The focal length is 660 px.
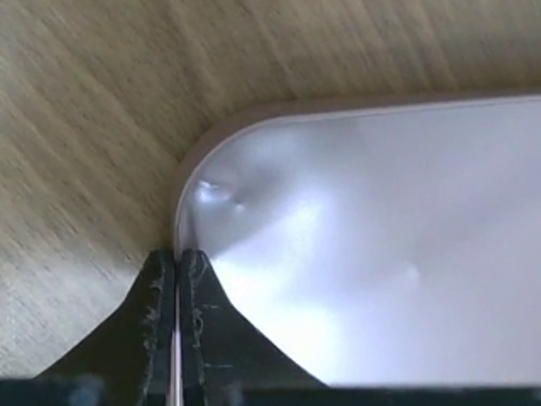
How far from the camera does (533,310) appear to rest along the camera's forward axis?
19.3cm

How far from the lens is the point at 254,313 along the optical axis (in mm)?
166

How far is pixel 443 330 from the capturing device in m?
0.19

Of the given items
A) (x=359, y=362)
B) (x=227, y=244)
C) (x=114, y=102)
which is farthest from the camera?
(x=359, y=362)

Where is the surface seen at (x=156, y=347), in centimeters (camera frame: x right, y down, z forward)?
(-1.6, 2.0, 9.2)

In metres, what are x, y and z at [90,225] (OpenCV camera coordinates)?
(-0.040, 0.005, 0.142)

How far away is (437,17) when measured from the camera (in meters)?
0.14

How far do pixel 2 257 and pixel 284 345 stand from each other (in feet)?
0.25

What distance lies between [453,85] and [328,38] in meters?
0.03

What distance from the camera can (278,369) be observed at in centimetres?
8.5

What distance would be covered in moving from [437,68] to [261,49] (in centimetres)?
4.0

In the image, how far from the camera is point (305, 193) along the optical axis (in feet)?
0.50

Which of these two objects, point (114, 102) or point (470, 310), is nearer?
point (114, 102)

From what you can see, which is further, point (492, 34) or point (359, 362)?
point (359, 362)

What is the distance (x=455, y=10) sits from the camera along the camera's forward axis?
0.467ft

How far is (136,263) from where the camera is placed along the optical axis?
0.15 m

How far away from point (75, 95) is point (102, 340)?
0.188 ft

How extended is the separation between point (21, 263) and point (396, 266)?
0.09m

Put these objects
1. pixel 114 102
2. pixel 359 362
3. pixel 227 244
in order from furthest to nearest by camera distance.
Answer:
pixel 359 362
pixel 227 244
pixel 114 102

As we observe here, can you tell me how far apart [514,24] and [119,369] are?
0.11 m

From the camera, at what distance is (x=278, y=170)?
0.486ft

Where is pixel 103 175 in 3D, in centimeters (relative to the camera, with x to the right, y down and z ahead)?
(-3.6, -0.6, 13.8)
